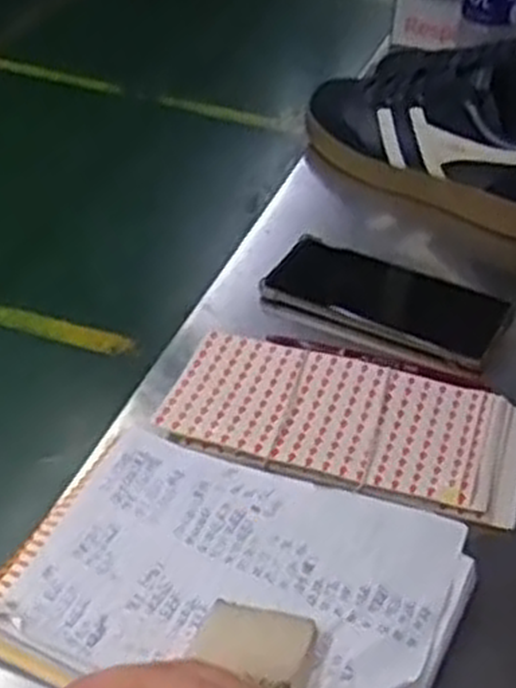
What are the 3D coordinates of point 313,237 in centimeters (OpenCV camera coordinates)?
(4.1, -7.7, 70.9)

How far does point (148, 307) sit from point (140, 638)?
31.2cm

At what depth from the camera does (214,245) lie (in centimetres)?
76.3

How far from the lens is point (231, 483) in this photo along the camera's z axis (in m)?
0.526

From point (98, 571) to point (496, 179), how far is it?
0.428m

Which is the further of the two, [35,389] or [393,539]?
[35,389]

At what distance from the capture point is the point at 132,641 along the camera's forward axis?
44.7 cm

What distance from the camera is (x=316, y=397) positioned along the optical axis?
582 mm

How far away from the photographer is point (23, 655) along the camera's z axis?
17.31 inches

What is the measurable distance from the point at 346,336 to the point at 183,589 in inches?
9.25

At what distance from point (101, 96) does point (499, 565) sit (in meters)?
0.626

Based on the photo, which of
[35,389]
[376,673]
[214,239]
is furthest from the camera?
[214,239]

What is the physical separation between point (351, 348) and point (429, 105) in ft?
0.730

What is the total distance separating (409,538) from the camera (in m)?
0.493

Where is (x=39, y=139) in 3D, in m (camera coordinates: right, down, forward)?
(-0.200, -0.186, 0.918)

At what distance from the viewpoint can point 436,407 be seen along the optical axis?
577 millimetres

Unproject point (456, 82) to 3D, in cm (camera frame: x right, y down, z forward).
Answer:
(14.6, -19.0, 72.6)

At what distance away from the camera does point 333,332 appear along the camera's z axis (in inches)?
25.56

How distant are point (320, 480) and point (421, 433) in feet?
0.245

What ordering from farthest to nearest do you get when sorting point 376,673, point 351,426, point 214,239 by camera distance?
point 214,239, point 351,426, point 376,673

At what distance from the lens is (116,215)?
0.830 meters

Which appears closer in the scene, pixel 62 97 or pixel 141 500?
pixel 141 500

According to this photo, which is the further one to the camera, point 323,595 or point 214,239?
point 214,239
